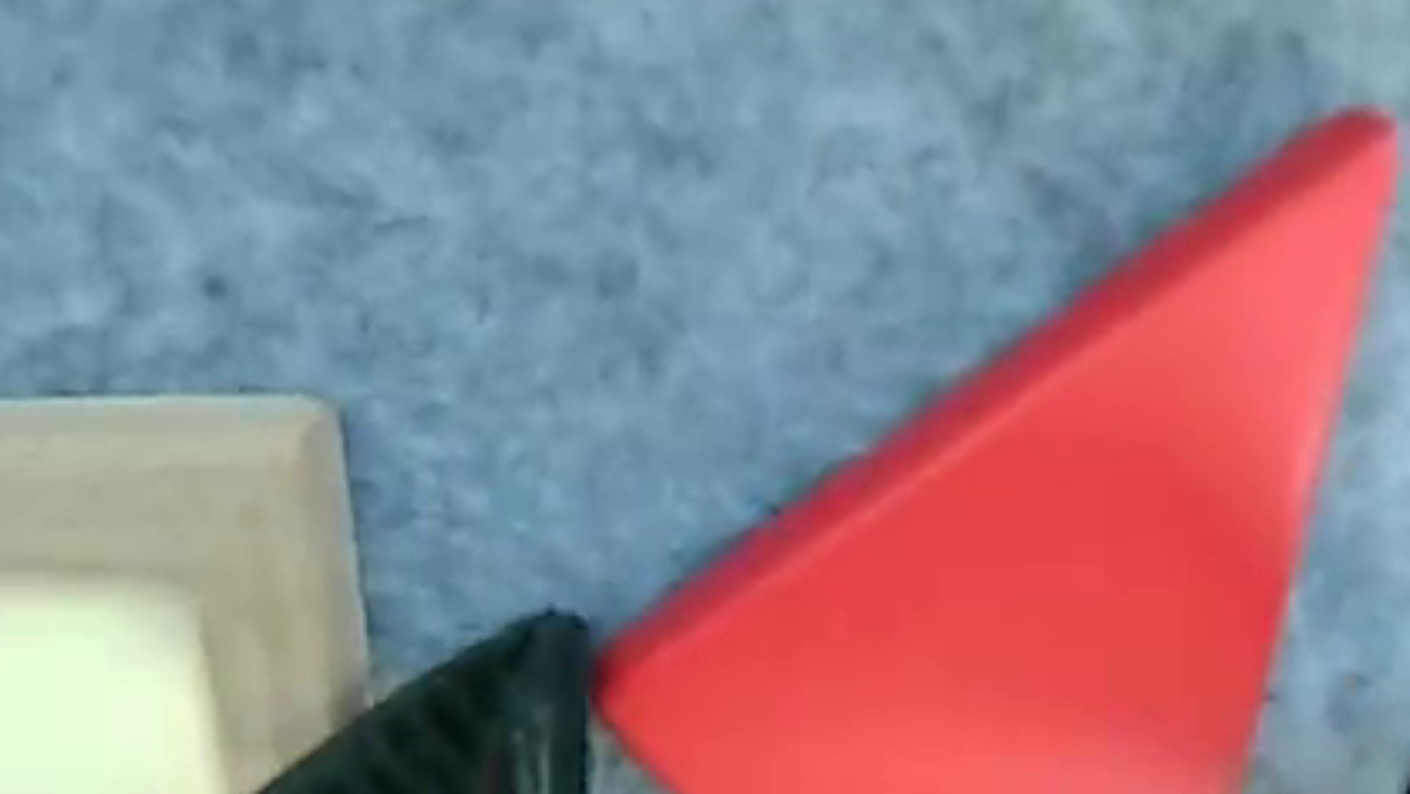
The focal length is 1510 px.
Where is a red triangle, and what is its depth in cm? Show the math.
Position in the image: (954, 701)
Edge pixels: (758, 532), (1267, 659)
Size in the image = sqrt((1267 - 758)^2 + (659 - 532)^2) = 525 px
Actual size ≈ 3.7 cm
Depth = focal length * actual size / size in the image = 1510 * 3.7 / 525 = 10.6 cm
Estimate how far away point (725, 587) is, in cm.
11.1
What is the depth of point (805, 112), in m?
0.106
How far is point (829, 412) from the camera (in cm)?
11.3
